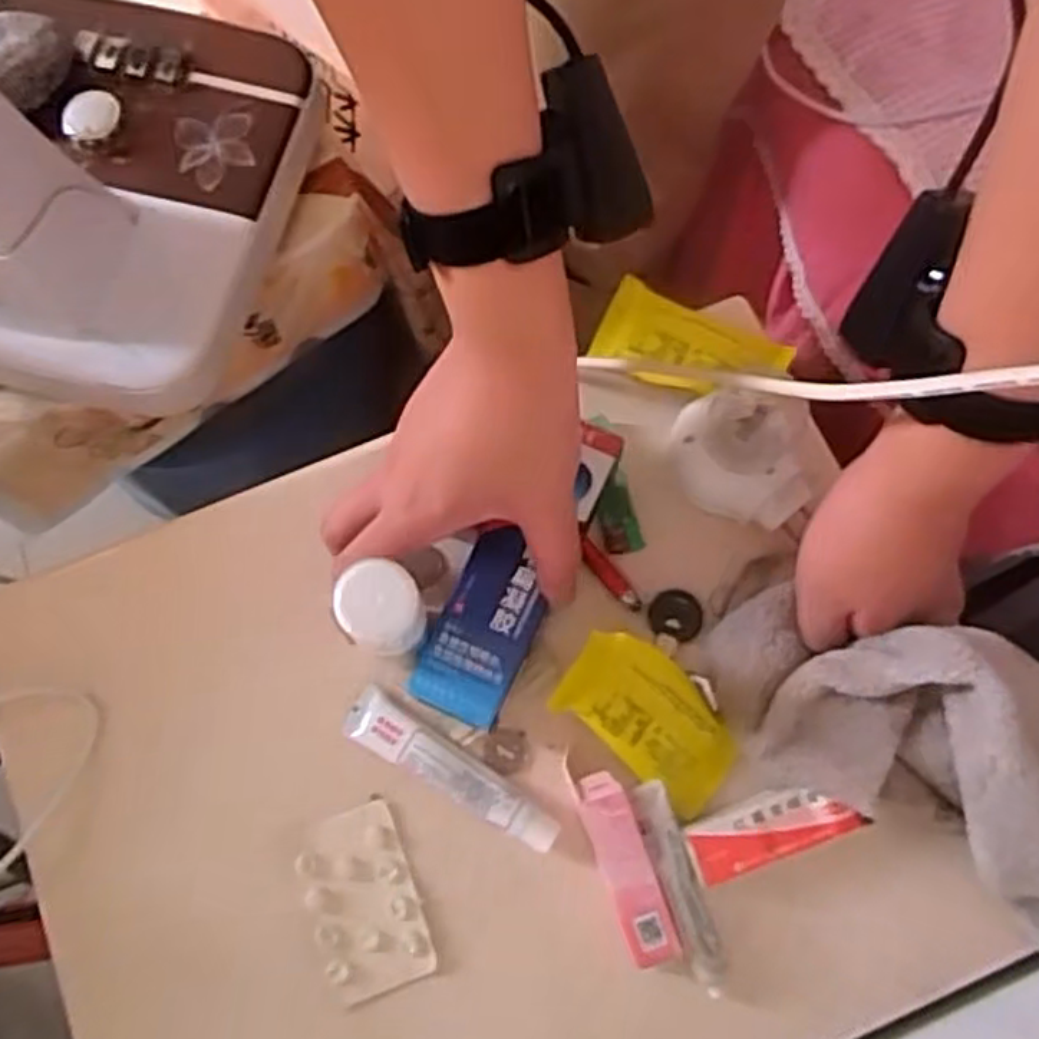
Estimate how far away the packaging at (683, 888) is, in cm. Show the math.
Opposite edges: (646, 782), (716, 997)
Real size ≈ 10.5 cm
Size in the image = √((716 - 646)² + (997 - 782)²) = 226 px
Focal length ≈ 960 px
Distance from the camera = focal length · real size / size in the image = 960 · 10.5 / 226 = 44.6 cm
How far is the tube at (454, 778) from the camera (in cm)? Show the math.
Opposite edges: (352, 706), (559, 831)
Real size ≈ 11.8 cm
Size in the image = √((559 - 352)² + (831 - 706)²) = 242 px
Distance from the camera = focal length · real size / size in the image = 960 · 11.8 / 242 = 46.8 cm
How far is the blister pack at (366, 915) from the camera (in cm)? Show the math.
Opposite edges: (331, 816), (392, 991)
Real size ≈ 8.9 cm
Size in the image = √((392 - 331)² + (991 - 816)²) = 185 px
Distance from the camera = focal length · real size / size in the image = 960 · 8.9 / 185 = 46.2 cm
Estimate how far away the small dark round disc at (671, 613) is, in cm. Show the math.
Opposite edges: (646, 614), (703, 614)
Real size ≈ 3.0 cm
Size in the image = 703 - 646 = 57 px
Distance from the camera = focal length · real size / size in the image = 960 · 3.0 / 57 = 50.5 cm
